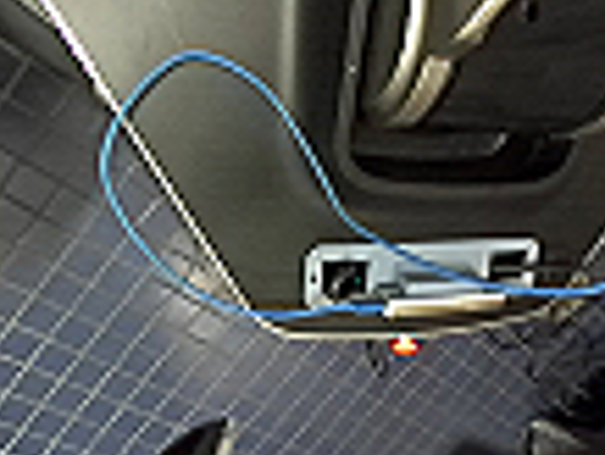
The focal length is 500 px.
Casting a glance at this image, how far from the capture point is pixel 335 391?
0.880 meters

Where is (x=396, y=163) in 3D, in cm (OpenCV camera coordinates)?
(7.7, -5.2, 40.8)

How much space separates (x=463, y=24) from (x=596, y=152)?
266mm

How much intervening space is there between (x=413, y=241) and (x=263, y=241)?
0.127 meters

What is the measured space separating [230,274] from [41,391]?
1.628 feet

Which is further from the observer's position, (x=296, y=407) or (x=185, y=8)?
(x=296, y=407)

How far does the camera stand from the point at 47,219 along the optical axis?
625 millimetres

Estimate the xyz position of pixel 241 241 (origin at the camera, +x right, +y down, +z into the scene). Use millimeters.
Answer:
(-45, 10, 369)

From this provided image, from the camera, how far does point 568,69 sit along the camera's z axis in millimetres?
306

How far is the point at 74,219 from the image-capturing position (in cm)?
63.6

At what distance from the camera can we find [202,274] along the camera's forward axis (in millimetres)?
718

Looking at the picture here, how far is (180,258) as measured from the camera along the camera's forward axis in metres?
0.699

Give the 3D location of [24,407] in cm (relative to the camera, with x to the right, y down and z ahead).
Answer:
(-39.9, 26.0, 69.6)

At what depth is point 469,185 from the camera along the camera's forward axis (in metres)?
0.389

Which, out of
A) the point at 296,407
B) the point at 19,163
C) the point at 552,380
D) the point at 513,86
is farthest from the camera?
the point at 552,380

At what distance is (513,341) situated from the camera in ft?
3.207

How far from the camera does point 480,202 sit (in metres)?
0.421

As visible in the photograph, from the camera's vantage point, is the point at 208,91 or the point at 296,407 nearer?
the point at 208,91

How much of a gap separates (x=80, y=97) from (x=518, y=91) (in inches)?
19.46

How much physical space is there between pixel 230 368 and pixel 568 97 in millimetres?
629

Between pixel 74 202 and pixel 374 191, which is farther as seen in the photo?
pixel 74 202

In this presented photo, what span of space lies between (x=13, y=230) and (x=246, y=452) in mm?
533

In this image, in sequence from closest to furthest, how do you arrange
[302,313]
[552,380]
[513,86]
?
[513,86] < [302,313] < [552,380]
